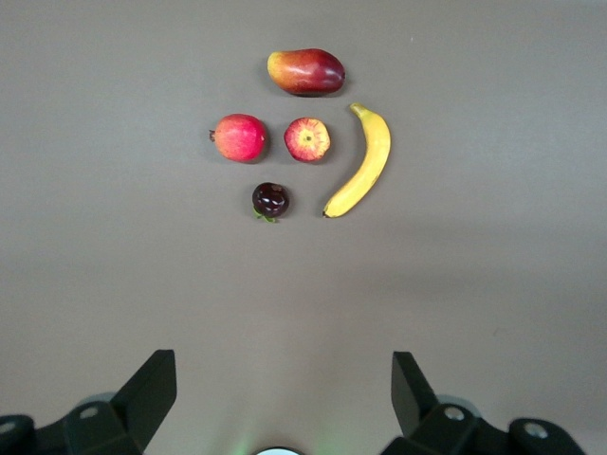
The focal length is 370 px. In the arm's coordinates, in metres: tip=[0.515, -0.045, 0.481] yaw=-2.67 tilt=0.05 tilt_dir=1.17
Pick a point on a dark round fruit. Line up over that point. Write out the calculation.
Dark round fruit: pixel (270, 196)
Spot straight below the gripper: (312, 232)
Offset right in the image ≈ -0.064 m
Offset up in the image ≈ 0.066 m
Image right, in the arm's axes = (cos(yaw), sin(yaw)) = (cos(-2.67), sin(-2.67)) = (-0.891, -0.454)
Image up, in the arm's axes = (-sin(yaw), cos(yaw)) = (0.454, -0.891)
Move = offset right * image right + offset up * image up = -0.064 * (-0.891, -0.454) + 0.066 * (0.454, -0.891) = (0.087, -0.030) m
Target = tip + move = (0.515, -0.045) + (0.087, -0.030) = (0.602, -0.075) m
Distance to move = sqrt(0.087^2 + (-0.030)^2) = 0.092 m
Lined up to begin with (within 0.02 m)? 0.092 >= 0.02, so no
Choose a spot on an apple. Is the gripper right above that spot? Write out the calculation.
Apple: pixel (306, 135)
Spot straight below the gripper: (312, 232)
Offset right in the image ≈ -0.003 m
Offset up in the image ≈ 0.159 m
Image right, in the arm's axes = (cos(yaw), sin(yaw)) = (cos(-2.67), sin(-2.67)) = (-0.891, -0.454)
Image up, in the arm's axes = (-sin(yaw), cos(yaw)) = (0.454, -0.891)
Move = offset right * image right + offset up * image up = -0.003 * (-0.891, -0.454) + 0.159 * (0.454, -0.891) = (0.075, -0.140) m
Target = tip + move = (0.515, -0.045) + (0.075, -0.140) = (0.590, -0.185) m
Distance to move = sqrt(0.075^2 + (-0.140)^2) = 0.159 m
Lined up (within 0.02 m)? 0.159 >= 0.02, so no
